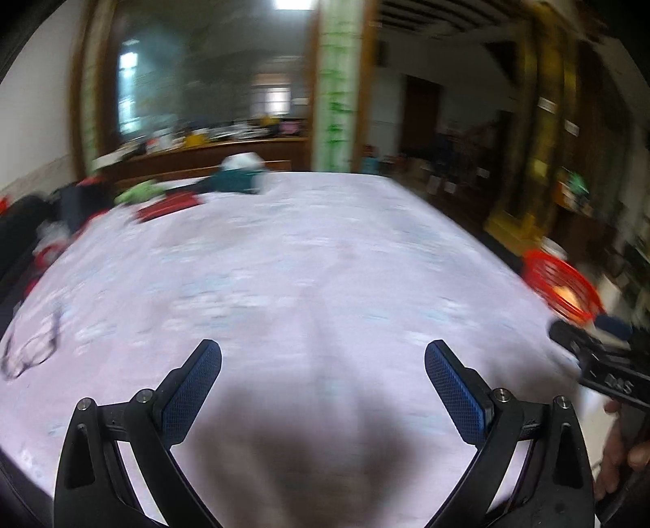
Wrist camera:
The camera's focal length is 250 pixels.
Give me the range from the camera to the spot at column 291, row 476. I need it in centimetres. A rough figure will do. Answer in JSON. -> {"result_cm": 12}
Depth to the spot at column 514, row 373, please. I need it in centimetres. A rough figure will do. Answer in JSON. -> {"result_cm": 19}
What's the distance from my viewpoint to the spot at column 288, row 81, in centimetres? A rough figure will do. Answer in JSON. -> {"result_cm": 293}
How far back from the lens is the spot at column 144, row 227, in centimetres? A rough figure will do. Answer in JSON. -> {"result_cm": 42}
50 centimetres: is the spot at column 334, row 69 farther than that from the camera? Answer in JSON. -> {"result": true}
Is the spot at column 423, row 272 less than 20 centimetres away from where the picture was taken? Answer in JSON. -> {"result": false}
